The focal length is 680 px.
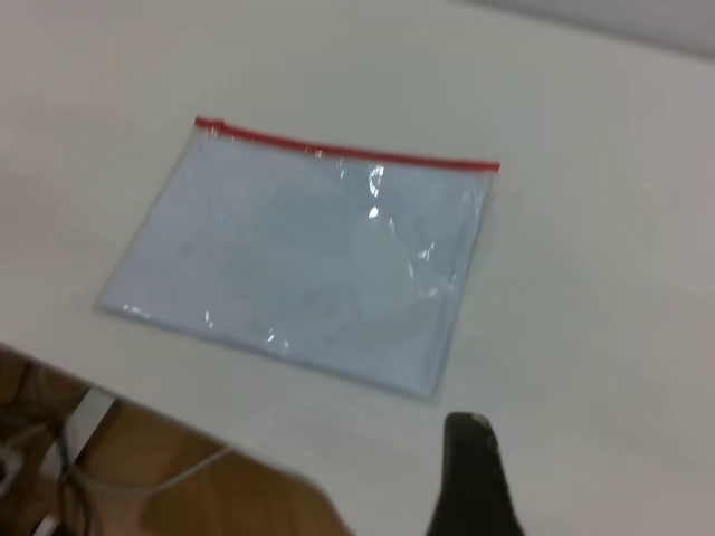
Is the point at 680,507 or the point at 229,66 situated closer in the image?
the point at 680,507

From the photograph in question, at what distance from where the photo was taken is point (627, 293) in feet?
1.945

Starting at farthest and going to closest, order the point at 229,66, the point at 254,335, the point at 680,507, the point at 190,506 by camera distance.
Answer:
1. the point at 190,506
2. the point at 229,66
3. the point at 254,335
4. the point at 680,507

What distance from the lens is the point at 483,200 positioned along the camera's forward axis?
651mm

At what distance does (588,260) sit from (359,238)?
0.208m

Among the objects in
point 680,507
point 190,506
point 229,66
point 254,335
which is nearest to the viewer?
point 680,507

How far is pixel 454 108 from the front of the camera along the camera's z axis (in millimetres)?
713

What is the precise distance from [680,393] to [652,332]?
0.180ft

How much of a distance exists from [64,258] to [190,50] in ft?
0.954

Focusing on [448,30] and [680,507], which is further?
[448,30]

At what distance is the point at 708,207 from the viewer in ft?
2.068

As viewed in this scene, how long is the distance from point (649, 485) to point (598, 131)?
34.7 cm

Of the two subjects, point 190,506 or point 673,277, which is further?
point 190,506

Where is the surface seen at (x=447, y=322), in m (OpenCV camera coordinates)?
(0.083, 0.042, 0.590)

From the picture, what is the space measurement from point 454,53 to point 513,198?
0.205m

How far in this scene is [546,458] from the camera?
0.527m

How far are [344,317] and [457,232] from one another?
135mm

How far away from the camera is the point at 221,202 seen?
674 millimetres

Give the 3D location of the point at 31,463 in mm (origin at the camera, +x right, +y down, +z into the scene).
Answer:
(-661, 394, 1418)

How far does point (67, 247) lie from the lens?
2.173 feet

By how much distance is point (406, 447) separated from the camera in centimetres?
53.9

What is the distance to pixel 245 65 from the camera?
77.0 cm

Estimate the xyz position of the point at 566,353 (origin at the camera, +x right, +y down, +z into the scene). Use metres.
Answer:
(0.180, 0.067, 0.569)
